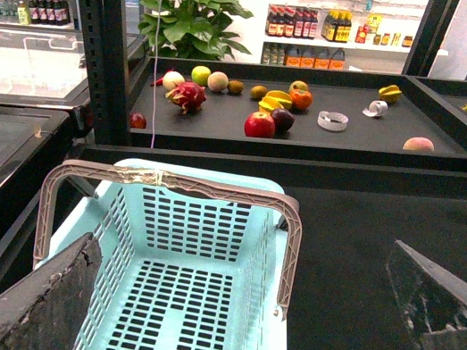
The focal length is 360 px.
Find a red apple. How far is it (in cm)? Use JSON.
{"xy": [258, 126], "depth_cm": 110.4}
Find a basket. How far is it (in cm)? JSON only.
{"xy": [188, 304], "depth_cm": 60.8}
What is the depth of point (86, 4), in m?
0.71
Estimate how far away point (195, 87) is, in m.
1.25
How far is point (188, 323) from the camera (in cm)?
57.9
